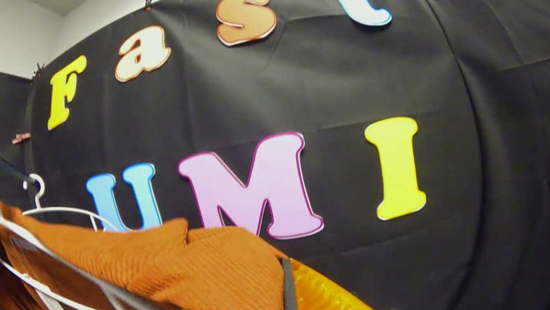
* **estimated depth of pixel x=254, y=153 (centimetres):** 58.6
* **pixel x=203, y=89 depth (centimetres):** 61.3
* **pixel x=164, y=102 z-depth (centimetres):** 62.1
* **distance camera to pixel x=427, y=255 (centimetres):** 52.8
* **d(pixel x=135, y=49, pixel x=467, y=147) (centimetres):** 117.9
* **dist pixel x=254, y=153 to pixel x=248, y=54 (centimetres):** 32.4
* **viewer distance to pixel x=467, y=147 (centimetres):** 52.6
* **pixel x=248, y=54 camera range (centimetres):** 60.8
